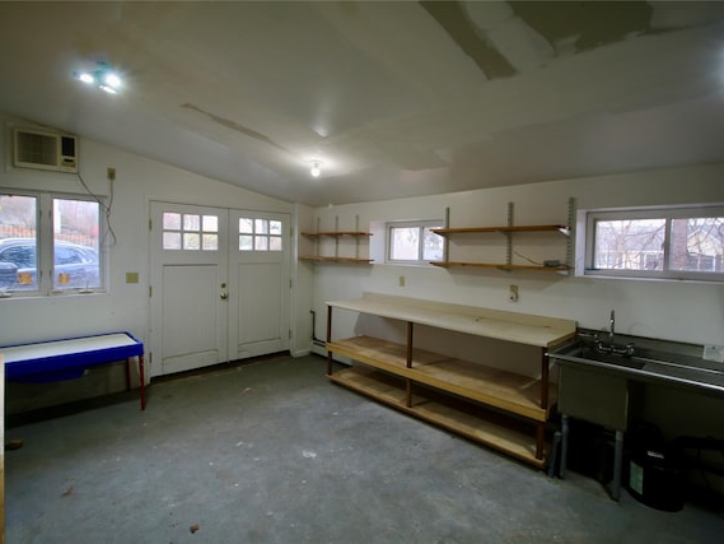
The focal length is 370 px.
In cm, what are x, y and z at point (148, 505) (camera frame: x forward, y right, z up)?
(208, -121, -131)

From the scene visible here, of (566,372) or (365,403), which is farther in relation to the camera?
(365,403)

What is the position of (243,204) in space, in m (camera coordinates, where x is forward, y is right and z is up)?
(4.44, -1.42, 0.81)

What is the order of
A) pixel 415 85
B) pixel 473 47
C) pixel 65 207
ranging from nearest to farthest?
pixel 473 47 → pixel 415 85 → pixel 65 207

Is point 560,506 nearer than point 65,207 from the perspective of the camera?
Yes

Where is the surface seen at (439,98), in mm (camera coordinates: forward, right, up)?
(2039, 427, 954)

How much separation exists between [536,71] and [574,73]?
167 millimetres

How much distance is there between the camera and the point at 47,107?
9.17 ft

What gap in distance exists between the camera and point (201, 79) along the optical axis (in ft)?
7.06

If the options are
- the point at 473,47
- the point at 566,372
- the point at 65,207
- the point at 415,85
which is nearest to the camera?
the point at 473,47

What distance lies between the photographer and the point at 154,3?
1.57 metres

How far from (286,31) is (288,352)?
4.11 meters

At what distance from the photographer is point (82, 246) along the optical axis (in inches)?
136

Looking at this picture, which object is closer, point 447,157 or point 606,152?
point 606,152

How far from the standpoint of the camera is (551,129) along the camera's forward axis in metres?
2.24

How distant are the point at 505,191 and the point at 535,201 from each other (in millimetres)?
268

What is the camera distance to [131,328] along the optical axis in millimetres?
3739

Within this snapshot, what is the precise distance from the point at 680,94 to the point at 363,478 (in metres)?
2.71

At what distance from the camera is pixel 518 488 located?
2.31 meters

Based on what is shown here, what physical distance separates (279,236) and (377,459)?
312 centimetres

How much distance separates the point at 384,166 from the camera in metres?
3.27

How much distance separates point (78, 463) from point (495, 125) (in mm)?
3488

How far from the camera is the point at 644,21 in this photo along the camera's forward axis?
1341mm
